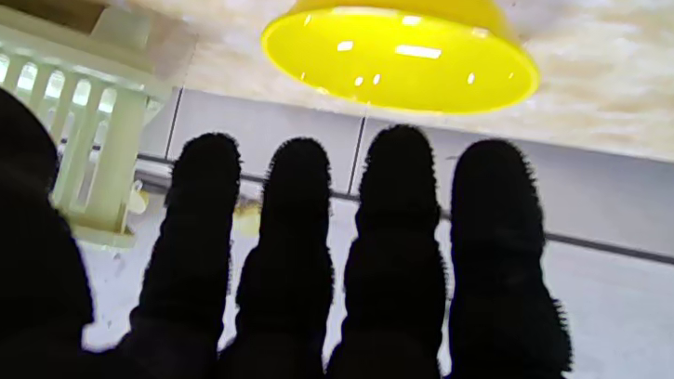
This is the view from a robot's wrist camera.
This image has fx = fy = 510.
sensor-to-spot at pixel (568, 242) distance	54.9 centimeters
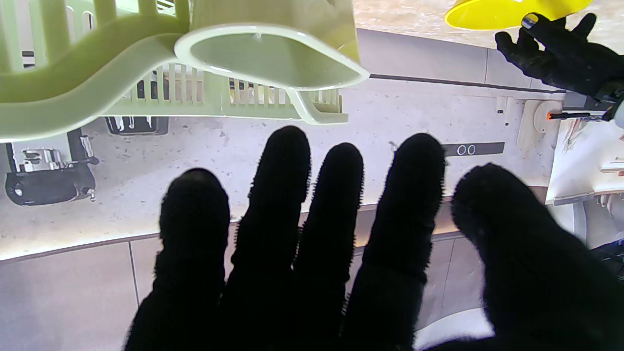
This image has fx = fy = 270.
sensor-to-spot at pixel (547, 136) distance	92.2 centimeters
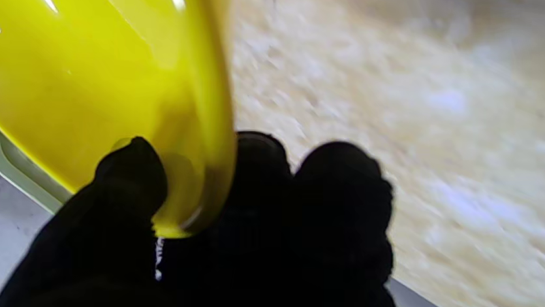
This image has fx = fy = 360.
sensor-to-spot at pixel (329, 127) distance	28.9 centimeters
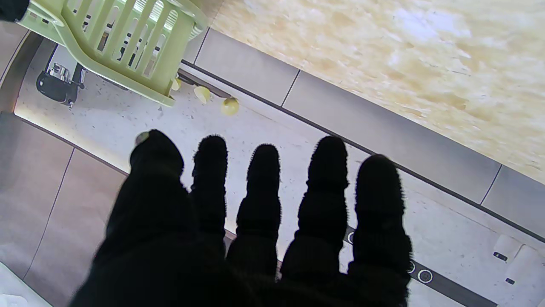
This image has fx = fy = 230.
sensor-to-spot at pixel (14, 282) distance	68.9 centimeters
